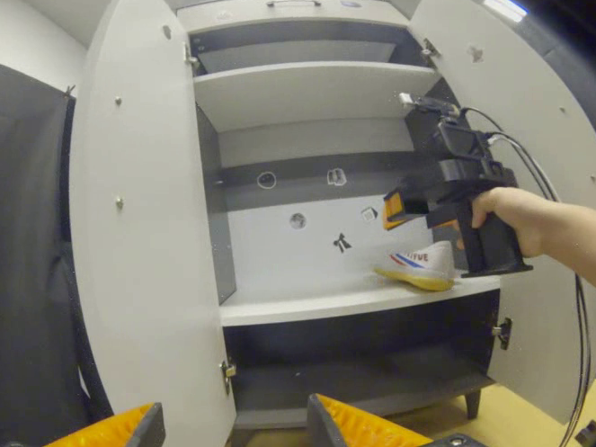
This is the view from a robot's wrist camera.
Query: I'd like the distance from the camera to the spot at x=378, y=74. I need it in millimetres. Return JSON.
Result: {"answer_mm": 476}
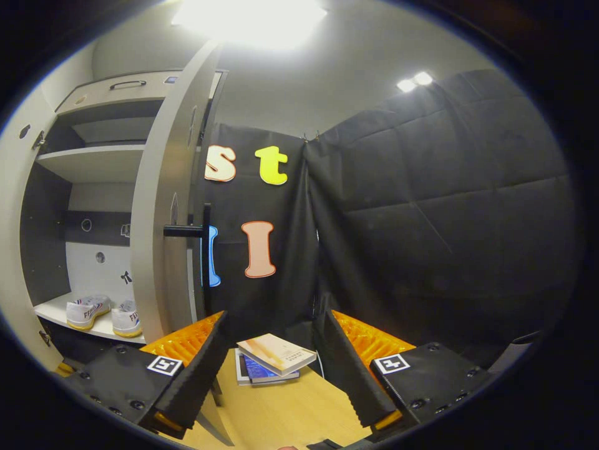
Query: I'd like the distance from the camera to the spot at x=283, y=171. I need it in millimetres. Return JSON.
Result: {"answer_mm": 1126}
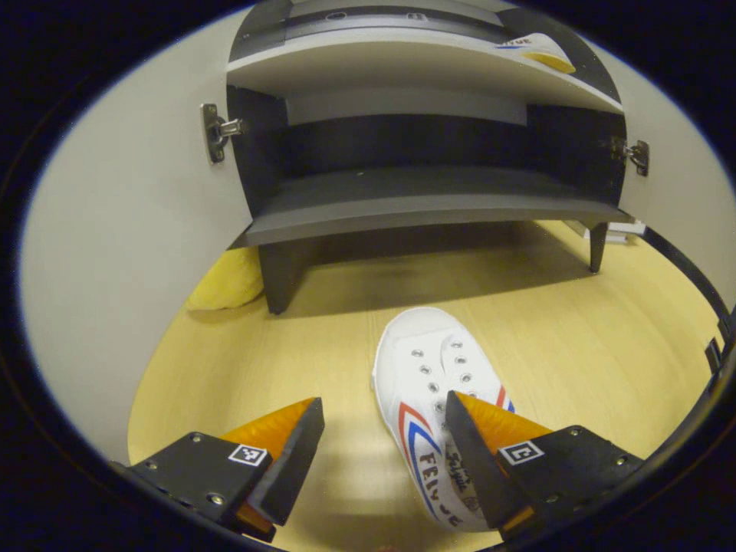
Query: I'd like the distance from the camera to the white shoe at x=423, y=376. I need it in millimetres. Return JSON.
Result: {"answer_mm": 162}
